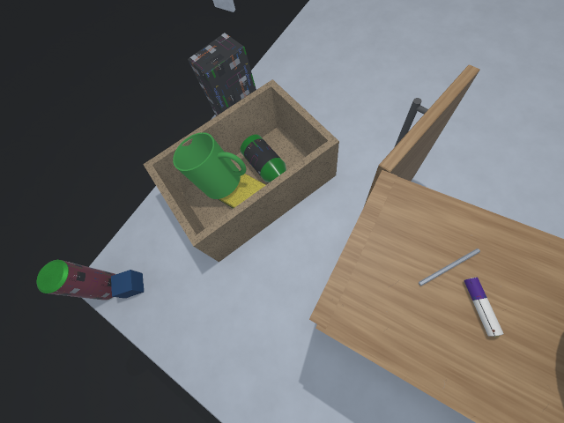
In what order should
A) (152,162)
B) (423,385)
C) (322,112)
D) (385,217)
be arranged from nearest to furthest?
(423,385)
(385,217)
(152,162)
(322,112)

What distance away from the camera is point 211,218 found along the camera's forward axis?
0.58 m

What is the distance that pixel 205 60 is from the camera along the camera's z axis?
52.4cm

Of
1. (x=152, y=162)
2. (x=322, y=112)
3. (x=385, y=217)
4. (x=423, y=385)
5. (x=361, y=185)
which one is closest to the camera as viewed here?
(x=423, y=385)

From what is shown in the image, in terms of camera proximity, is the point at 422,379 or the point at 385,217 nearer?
the point at 422,379

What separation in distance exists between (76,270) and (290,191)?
38.3 centimetres

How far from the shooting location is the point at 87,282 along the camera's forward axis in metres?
0.48

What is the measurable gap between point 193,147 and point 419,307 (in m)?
0.47

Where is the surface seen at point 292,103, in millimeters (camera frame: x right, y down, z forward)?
(19, -204, 524)

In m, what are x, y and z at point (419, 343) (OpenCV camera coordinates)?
(0.111, 0.106, 0.224)

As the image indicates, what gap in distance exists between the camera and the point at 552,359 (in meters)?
0.21

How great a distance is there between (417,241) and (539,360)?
120 mm

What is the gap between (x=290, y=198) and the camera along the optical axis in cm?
53.3

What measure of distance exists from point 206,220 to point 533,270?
512 millimetres

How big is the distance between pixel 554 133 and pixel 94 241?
204.2 cm

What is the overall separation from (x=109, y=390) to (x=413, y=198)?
66.60 inches

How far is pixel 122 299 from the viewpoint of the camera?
1.796 feet

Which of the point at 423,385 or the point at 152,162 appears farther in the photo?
the point at 152,162

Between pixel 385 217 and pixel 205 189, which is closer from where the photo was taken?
pixel 385 217

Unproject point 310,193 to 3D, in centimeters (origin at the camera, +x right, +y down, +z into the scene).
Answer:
(5.9, -3.7, 57.5)

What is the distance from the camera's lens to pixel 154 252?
0.58 meters

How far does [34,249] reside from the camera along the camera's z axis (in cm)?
170.4

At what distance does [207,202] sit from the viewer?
0.60 metres
